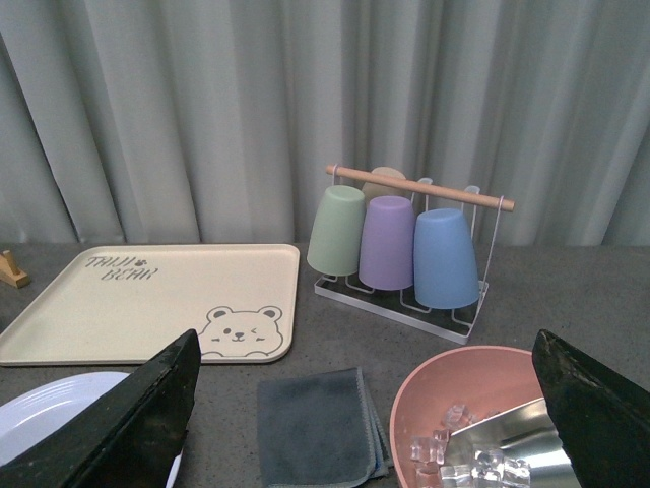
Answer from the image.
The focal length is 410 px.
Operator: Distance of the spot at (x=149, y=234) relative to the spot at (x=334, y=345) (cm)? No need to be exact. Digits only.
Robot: 43
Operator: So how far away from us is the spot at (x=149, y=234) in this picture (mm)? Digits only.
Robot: 745
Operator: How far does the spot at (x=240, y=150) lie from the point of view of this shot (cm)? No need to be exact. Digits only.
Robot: 65
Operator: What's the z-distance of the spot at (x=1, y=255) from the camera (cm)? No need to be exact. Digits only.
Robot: 63
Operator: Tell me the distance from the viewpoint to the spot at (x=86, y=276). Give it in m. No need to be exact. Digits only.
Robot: 0.66
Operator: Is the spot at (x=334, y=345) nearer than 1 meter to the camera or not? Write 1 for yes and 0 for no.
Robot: 1
